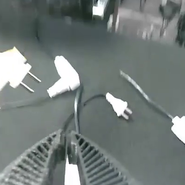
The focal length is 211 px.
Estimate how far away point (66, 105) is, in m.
0.378
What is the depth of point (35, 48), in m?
0.423
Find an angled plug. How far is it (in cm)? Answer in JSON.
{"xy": [64, 76], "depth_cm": 36.9}
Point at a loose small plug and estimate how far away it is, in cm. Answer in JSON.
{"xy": [118, 104], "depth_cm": 36.4}
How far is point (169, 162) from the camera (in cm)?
33.8
